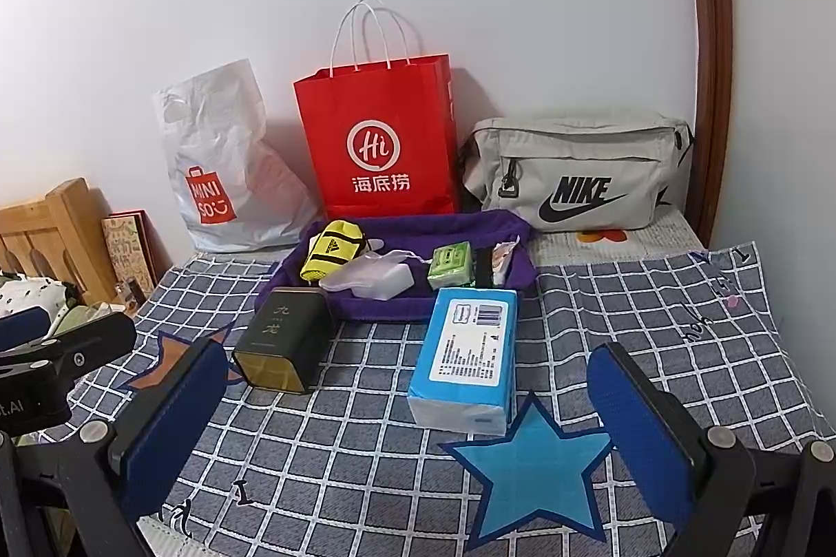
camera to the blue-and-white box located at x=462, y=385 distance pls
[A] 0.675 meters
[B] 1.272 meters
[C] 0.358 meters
[C] 0.358 meters
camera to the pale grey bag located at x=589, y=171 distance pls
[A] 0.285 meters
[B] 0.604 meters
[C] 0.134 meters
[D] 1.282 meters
[B] 0.604 meters
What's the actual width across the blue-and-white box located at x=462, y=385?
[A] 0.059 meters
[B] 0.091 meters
[B] 0.091 meters
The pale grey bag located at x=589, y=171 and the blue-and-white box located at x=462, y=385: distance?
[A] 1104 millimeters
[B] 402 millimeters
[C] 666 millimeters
[B] 402 millimeters
